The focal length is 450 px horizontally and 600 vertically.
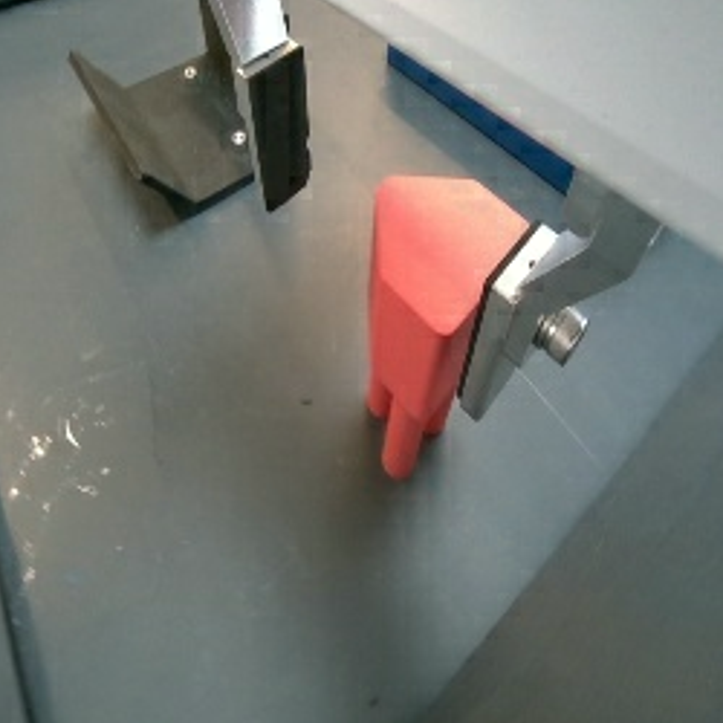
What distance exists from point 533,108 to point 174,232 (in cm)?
26.0

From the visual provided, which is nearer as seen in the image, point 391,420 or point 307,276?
point 391,420

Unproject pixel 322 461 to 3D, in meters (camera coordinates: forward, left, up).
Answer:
(0.223, 0.019, -0.037)

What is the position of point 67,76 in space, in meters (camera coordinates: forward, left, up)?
(0.349, 0.233, 0.170)

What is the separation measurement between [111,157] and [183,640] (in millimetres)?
254

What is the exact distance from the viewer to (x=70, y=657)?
0.179 meters

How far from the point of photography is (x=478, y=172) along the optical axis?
327 mm

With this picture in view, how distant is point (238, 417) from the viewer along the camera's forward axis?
0.755 feet

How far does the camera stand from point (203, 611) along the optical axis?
19.0 cm

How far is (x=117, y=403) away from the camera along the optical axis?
0.229 meters

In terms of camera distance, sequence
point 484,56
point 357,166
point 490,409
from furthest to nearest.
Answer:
point 357,166 > point 490,409 > point 484,56

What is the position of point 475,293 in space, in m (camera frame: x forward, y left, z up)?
(0.140, -0.035, 0.016)

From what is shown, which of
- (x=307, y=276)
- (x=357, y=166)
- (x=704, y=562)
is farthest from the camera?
(x=357, y=166)

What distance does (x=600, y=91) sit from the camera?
0.063m

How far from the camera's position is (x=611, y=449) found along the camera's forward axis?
236 mm

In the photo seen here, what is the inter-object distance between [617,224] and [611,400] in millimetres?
189

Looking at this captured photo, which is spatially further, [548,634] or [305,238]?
[305,238]

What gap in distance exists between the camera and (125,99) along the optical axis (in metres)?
0.317

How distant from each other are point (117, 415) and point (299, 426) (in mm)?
93

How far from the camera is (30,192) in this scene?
0.957 feet

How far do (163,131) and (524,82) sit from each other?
31.0cm

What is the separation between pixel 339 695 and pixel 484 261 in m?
0.138

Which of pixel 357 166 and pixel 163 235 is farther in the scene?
pixel 357 166
